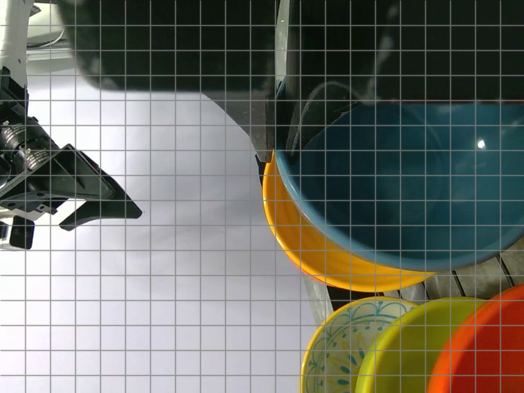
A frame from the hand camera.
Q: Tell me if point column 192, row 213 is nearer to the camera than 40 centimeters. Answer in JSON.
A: {"estimate": false}
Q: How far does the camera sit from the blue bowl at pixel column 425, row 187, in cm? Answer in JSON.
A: {"estimate_cm": 15.6}
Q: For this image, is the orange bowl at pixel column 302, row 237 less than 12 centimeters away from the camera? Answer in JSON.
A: {"estimate": false}
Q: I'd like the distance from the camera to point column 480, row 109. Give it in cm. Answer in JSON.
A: {"estimate_cm": 14.3}
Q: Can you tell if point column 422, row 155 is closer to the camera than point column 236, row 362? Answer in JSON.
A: {"estimate": true}
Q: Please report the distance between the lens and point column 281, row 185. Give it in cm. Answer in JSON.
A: {"estimate_cm": 20.9}
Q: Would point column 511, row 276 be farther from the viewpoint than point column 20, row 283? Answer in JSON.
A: {"estimate": false}
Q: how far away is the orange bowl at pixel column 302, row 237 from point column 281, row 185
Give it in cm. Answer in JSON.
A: {"estimate_cm": 3.6}
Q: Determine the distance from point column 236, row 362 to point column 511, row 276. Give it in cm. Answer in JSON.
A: {"estimate_cm": 52.0}
